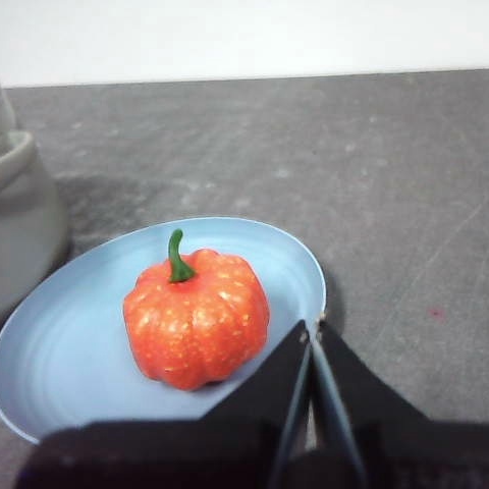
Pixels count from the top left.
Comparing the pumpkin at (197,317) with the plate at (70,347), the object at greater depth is the plate.
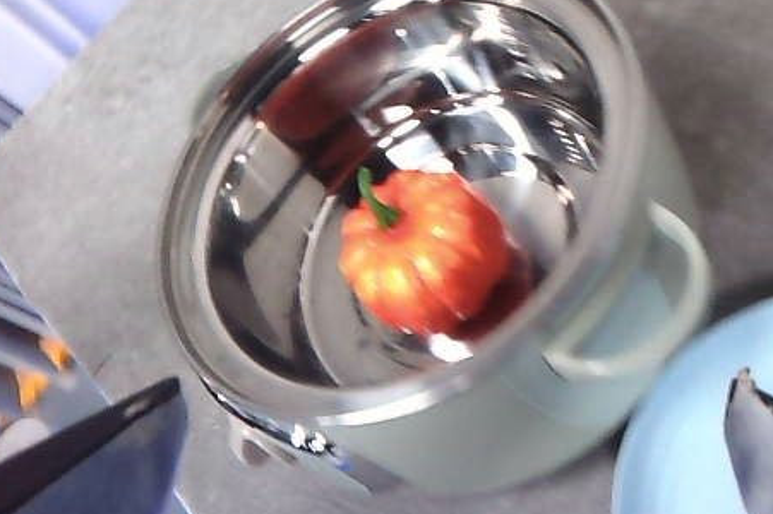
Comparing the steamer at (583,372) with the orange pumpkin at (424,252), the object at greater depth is the orange pumpkin.
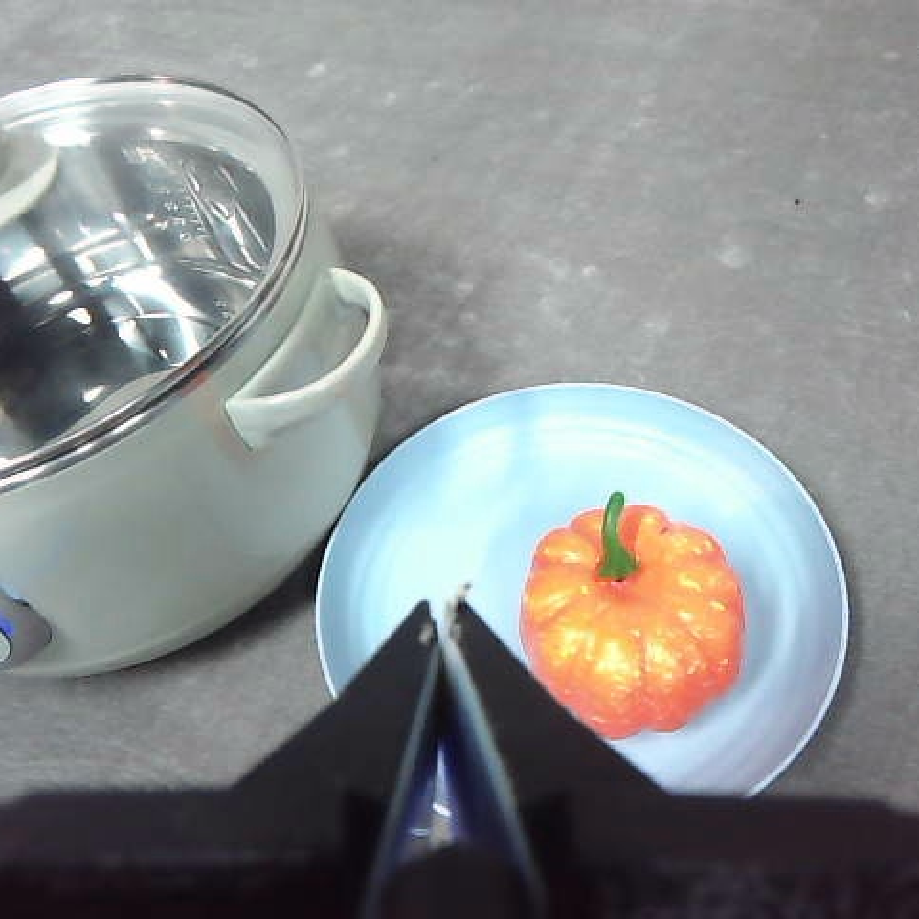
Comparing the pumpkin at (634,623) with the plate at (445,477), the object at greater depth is the plate.
